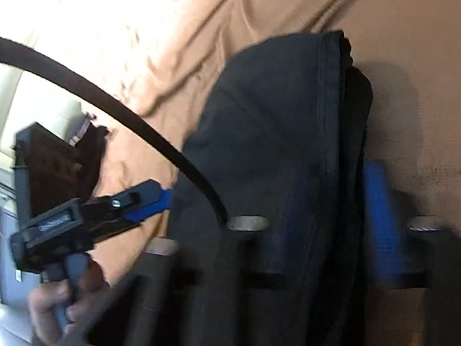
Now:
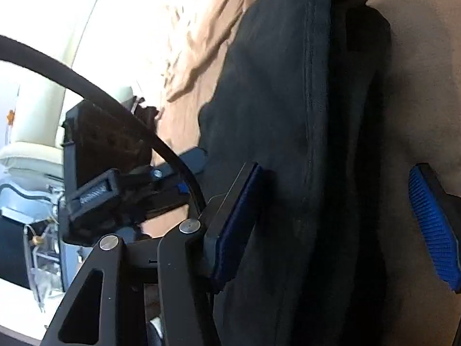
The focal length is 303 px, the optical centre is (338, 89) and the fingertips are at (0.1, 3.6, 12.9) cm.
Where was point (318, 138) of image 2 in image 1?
[332, 165]
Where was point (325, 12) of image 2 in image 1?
[336, 73]
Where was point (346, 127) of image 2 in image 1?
[347, 157]
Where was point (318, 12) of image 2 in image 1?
[331, 72]
